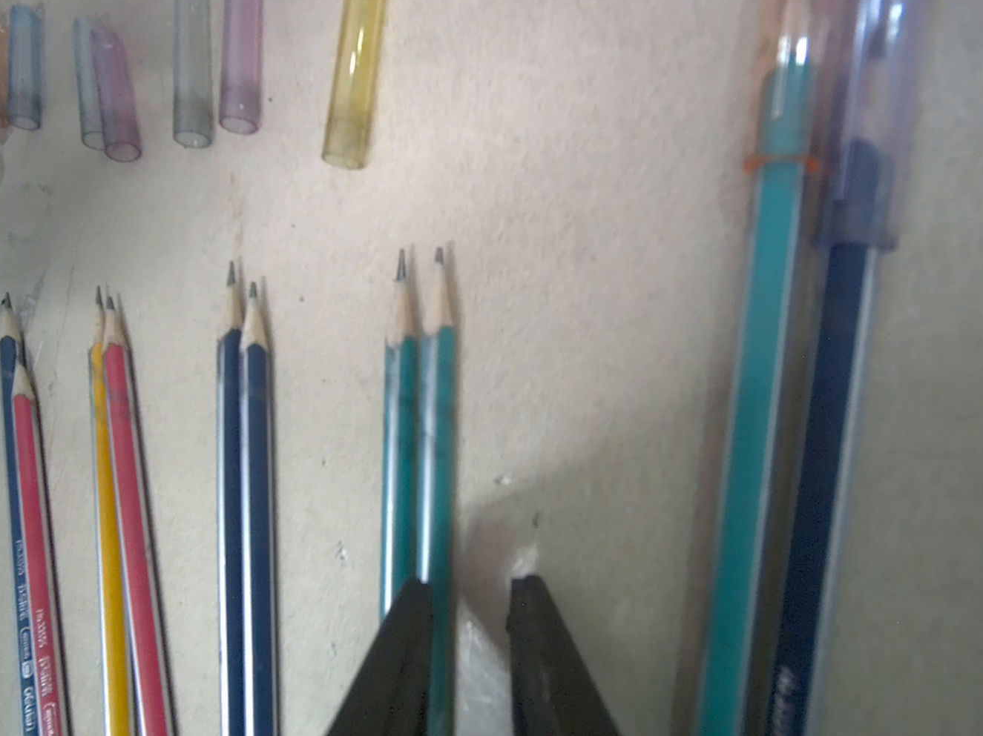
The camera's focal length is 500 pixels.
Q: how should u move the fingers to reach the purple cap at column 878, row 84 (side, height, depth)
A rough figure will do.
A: Estimate: 2in right, 3in up and 1in forward.
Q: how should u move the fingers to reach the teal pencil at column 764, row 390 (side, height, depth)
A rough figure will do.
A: Estimate: 2in right, 2in up and 0in forward.
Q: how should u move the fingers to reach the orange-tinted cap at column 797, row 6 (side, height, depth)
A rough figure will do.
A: Estimate: 2in right, 4in up and 1in forward.
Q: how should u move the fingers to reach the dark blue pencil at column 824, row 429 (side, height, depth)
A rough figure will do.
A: Estimate: 2in right, 2in up and 0in back.
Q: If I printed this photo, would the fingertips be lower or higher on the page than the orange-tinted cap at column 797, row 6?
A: The fingertips are lower in the photo.
